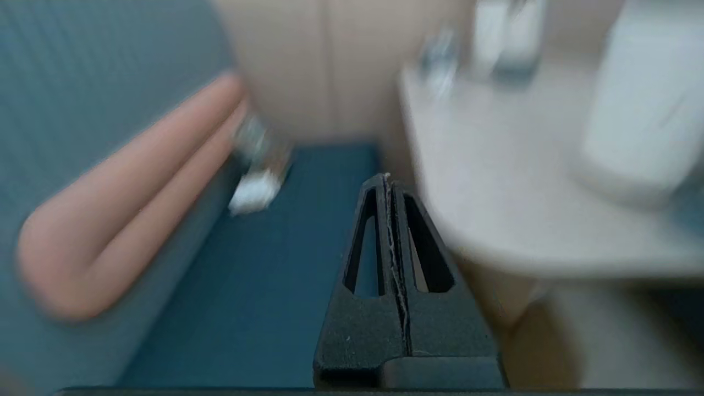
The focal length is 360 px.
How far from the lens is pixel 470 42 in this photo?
1395mm

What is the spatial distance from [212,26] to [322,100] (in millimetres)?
496

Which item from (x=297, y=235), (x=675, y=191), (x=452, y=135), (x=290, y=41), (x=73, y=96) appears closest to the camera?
(x=675, y=191)

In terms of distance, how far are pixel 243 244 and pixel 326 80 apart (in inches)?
32.01

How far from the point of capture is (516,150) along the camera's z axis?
26.73 inches

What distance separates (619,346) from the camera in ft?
3.04

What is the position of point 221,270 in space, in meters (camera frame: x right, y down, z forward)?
(-0.323, 0.164, 0.885)

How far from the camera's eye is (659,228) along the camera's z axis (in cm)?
45.9

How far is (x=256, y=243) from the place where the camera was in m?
0.97

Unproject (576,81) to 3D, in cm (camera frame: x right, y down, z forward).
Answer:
(62.6, -34.1, 99.1)

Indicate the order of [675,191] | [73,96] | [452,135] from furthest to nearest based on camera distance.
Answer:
1. [452,135]
2. [73,96]
3. [675,191]

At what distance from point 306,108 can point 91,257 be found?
1100 millimetres

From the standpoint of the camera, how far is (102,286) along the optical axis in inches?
22.95

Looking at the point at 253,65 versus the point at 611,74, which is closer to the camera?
the point at 611,74

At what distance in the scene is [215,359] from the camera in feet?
2.19

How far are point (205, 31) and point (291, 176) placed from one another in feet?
1.75

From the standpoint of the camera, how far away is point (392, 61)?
1.43 meters

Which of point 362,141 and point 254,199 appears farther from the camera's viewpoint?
point 362,141

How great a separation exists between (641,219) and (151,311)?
0.87 m

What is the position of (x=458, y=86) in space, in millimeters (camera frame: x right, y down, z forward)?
(316, -349, 1058)

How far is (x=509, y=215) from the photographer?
0.51 meters

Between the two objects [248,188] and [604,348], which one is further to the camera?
[248,188]

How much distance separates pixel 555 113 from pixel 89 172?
37.48 inches
